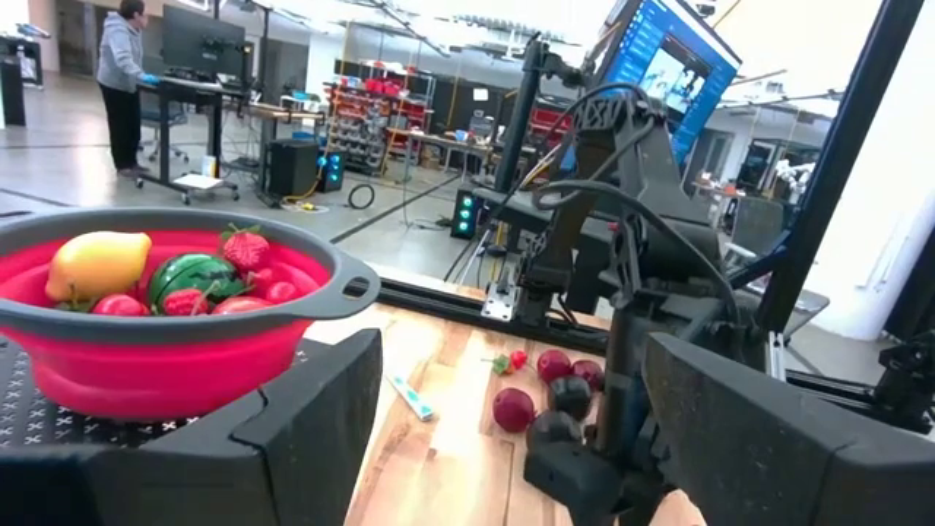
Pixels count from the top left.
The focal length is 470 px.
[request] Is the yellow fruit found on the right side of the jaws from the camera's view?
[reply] no
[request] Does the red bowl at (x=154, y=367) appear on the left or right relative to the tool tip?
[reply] left
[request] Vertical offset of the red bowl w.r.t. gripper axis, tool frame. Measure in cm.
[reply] down by 6.2 centimeters
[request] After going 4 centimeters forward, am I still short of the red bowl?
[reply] yes
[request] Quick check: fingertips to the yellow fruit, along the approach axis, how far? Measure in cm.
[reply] 17.0 centimeters
